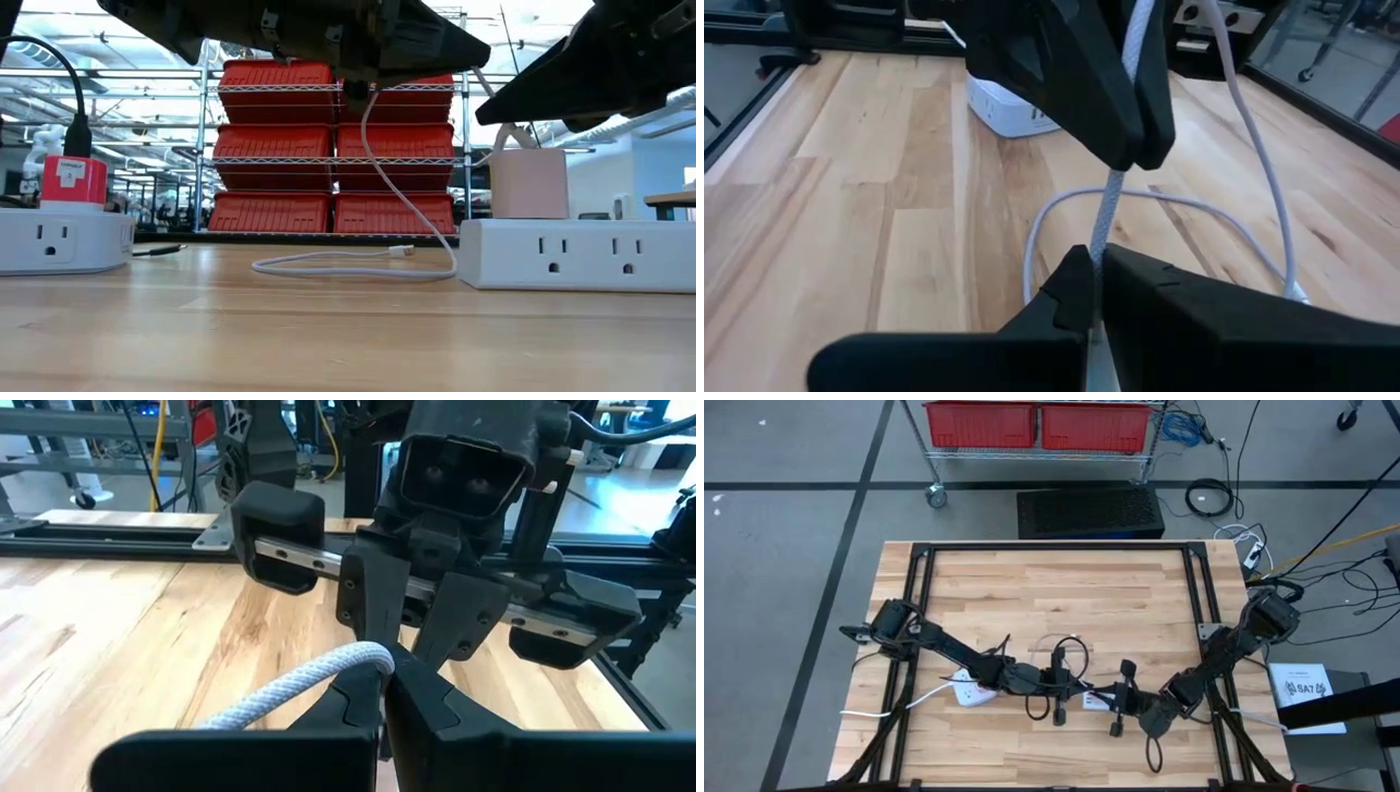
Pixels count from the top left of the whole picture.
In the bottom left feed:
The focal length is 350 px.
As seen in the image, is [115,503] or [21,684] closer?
[21,684]

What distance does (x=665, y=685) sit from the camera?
4.108 ft

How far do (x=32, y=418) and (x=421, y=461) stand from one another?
253.4cm

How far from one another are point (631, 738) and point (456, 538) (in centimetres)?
15.4

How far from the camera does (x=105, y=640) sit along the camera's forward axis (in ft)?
1.164

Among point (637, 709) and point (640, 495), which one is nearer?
point (637, 709)

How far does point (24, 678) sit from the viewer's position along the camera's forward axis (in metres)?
0.305

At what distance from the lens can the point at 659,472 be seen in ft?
12.913

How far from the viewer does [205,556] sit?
1.603ft

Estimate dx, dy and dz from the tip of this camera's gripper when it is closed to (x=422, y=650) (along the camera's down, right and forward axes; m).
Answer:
(0.007, 0.026, 0.066)

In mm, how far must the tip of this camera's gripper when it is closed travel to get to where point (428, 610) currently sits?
83

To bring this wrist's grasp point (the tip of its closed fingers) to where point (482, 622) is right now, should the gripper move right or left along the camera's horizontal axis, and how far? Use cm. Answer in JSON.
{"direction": "right", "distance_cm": 5.7}

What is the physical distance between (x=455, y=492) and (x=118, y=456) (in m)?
3.014

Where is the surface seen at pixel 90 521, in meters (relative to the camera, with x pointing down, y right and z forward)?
(-0.127, -0.430, 0.575)

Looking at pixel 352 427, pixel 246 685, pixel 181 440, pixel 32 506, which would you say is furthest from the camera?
pixel 32 506

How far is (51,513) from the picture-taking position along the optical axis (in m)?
0.592

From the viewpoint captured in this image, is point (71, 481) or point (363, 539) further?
point (71, 481)

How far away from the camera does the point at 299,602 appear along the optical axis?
1.444 ft

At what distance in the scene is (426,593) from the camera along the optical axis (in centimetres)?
18.8

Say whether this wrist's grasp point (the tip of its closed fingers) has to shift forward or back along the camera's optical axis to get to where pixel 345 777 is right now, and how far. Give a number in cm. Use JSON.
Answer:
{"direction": "back", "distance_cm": 7.4}

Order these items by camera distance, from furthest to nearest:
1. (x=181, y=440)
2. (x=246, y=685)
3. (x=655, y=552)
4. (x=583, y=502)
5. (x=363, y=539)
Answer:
(x=583, y=502) > (x=181, y=440) > (x=655, y=552) > (x=246, y=685) > (x=363, y=539)

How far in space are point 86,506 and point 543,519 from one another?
125.05 inches

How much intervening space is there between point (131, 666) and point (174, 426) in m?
1.694

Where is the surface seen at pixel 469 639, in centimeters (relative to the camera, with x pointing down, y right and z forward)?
(2.2, 6.1, 18.3)

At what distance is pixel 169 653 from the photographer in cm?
34.7

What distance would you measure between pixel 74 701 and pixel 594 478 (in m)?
4.594

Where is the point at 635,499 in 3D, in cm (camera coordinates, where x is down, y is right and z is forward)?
(-87.7, 252.8, 309.1)
